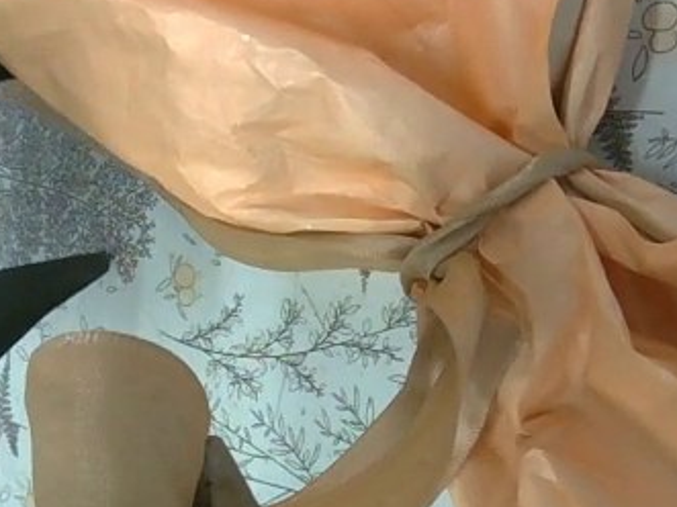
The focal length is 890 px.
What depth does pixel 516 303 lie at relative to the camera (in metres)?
0.23

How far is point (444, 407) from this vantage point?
0.22 meters

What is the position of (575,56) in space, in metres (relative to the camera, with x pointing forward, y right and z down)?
(0.233, 0.056, -0.048)

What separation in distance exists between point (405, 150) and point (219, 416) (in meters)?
0.14

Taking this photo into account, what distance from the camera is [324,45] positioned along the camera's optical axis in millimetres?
223

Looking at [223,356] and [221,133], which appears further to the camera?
[223,356]

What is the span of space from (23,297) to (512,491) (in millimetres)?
189

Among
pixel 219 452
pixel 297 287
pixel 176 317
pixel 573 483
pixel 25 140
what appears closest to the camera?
pixel 219 452

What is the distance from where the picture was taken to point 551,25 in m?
0.23

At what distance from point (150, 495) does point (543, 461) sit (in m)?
0.13

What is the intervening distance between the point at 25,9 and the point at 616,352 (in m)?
0.17

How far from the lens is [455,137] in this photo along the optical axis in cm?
22.4

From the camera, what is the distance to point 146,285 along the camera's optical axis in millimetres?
346

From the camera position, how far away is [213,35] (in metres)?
0.22

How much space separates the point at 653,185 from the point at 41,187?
25.1 centimetres

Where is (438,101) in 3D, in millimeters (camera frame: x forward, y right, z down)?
(224, 23, -36)

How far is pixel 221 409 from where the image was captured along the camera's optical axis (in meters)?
0.32

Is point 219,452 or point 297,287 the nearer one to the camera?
point 219,452

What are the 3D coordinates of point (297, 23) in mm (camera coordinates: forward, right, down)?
(235, -12, -59)

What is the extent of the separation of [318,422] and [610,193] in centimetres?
12.3

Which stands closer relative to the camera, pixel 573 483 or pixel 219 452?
pixel 219 452

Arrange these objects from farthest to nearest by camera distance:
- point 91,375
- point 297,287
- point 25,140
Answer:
point 25,140 → point 297,287 → point 91,375

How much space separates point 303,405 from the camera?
30.4 cm
